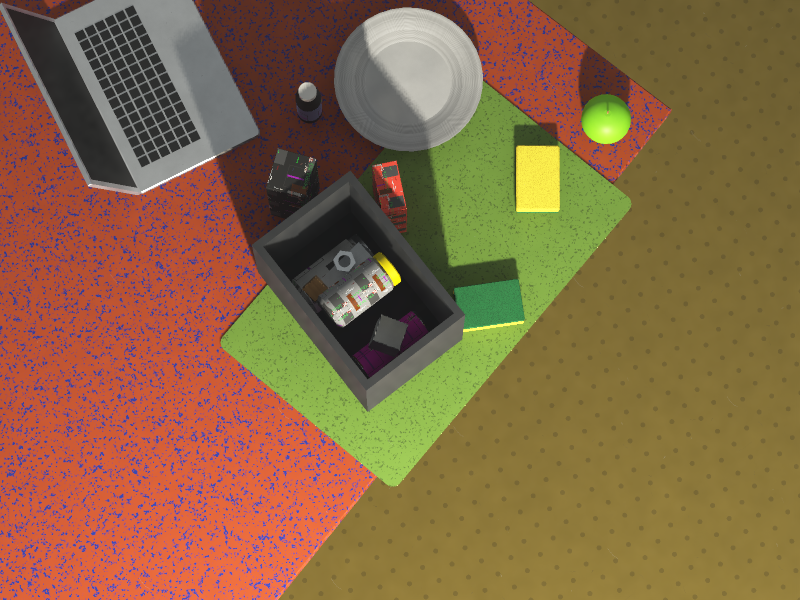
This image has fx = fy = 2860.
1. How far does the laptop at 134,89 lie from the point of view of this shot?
About 4.85 m
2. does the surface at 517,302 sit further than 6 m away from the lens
No
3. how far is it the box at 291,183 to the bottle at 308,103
About 0.18 m
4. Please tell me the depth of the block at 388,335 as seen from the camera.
About 4.66 m
